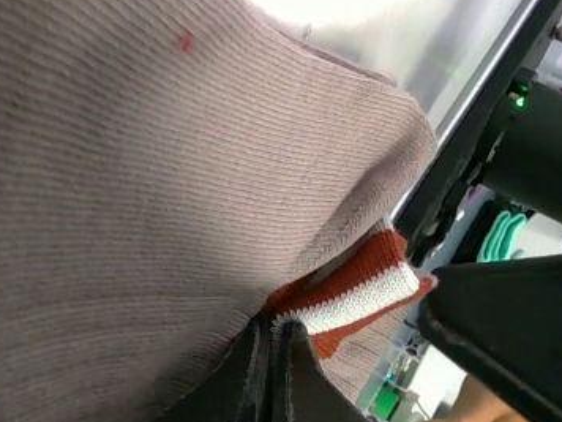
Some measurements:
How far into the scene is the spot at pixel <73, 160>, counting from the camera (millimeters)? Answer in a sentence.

The camera sees the spot at pixel <73, 160> at a depth of 79 millimeters.

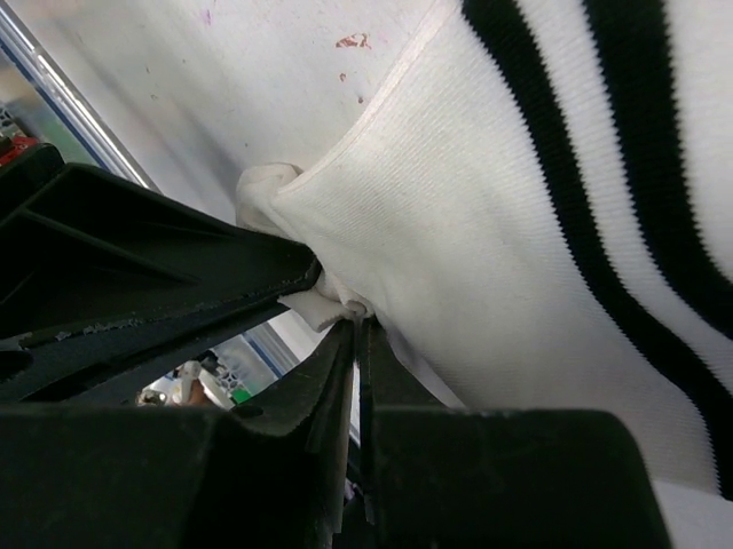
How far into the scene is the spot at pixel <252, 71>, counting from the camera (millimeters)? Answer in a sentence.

The camera sees the spot at pixel <252, 71> at a depth of 109 millimeters.

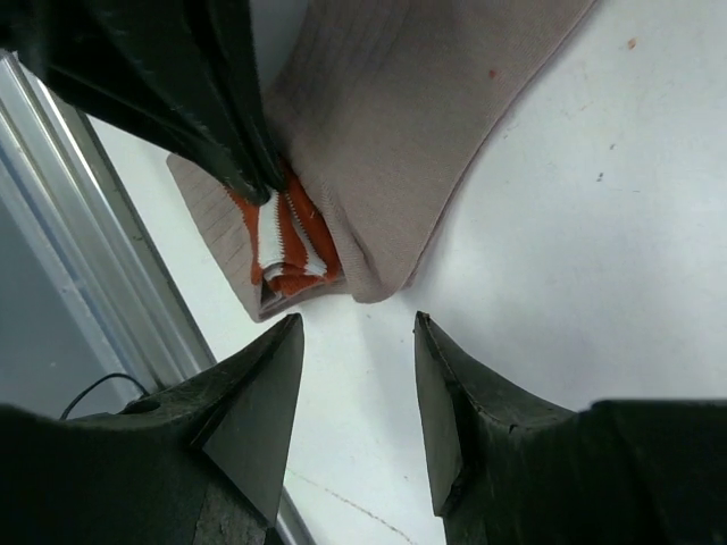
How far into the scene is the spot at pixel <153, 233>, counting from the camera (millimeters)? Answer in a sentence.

The camera sees the spot at pixel <153, 233> at a depth of 242 millimeters.

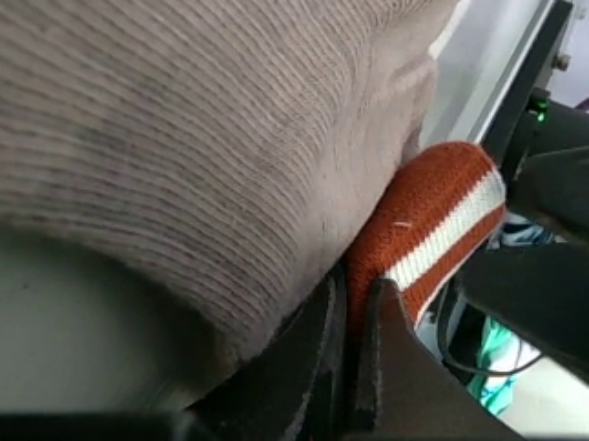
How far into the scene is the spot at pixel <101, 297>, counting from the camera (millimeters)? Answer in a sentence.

The camera sees the spot at pixel <101, 297> at a depth of 86 millimeters.

